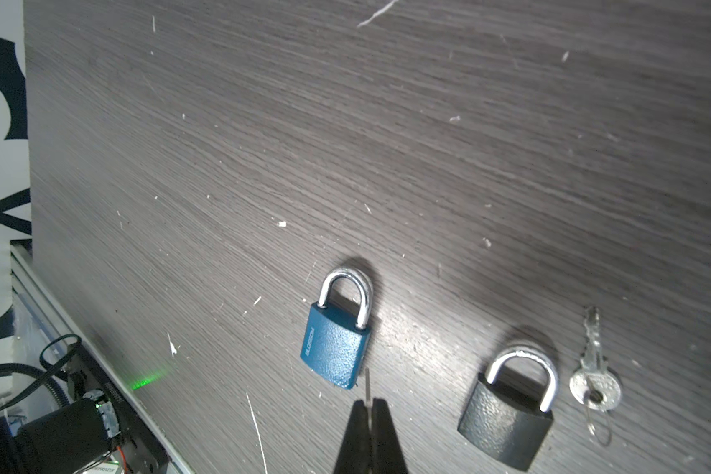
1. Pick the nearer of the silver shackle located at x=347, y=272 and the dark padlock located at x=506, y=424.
the dark padlock
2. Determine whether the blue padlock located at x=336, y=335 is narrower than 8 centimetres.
yes
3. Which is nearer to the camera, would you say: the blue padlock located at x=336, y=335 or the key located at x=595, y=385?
the key
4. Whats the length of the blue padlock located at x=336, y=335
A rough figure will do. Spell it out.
six centimetres
